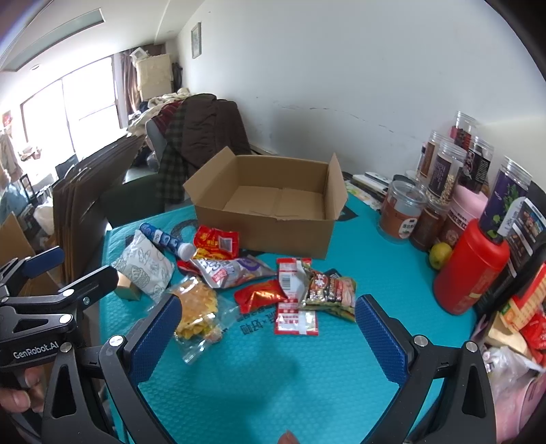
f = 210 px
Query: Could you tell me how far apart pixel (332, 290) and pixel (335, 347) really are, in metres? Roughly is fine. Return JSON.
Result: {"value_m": 0.08}
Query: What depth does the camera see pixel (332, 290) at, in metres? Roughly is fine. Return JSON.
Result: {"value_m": 0.26}
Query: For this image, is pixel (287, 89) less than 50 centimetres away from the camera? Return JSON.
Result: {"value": false}
